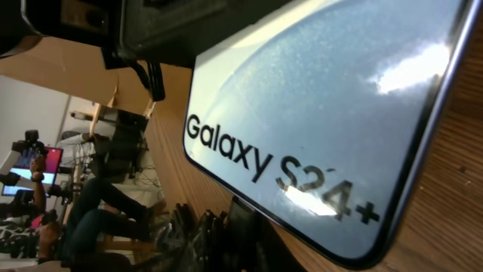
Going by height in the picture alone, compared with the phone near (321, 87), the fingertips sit lower.
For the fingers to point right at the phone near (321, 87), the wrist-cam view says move up.
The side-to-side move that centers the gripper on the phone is 1.8 cm right.
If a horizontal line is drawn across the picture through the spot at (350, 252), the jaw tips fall above it.
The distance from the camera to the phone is 5.4 cm.
